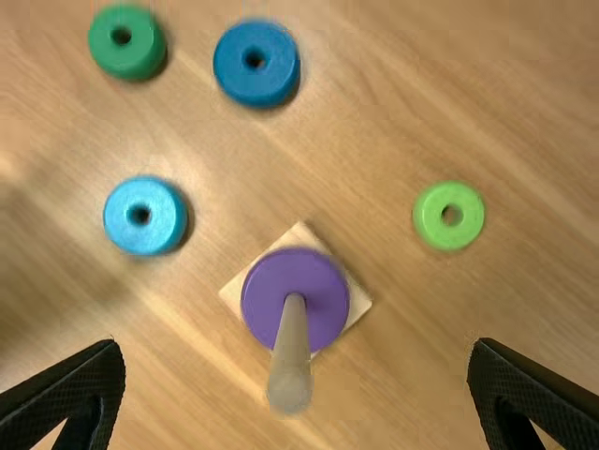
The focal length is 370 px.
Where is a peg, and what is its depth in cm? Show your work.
Position in the image: (291, 342)
Edge pixels: (271, 354), (310, 354)
Apparent span = 310 − 271 = 39 px
Actual span ≈ 1.5 cm
Depth = focal length × actual span / apparent span = 370 × 1.5 / 39 = 14.2 cm
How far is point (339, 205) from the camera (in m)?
0.292
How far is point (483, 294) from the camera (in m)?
0.291
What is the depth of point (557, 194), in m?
0.291
